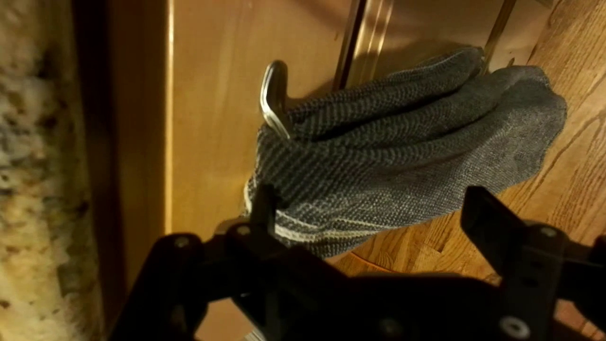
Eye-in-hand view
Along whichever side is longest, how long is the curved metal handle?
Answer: 0.035 m
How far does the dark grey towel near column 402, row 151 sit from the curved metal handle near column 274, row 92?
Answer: 0.082 m
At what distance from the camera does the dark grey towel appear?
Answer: 0.202 m
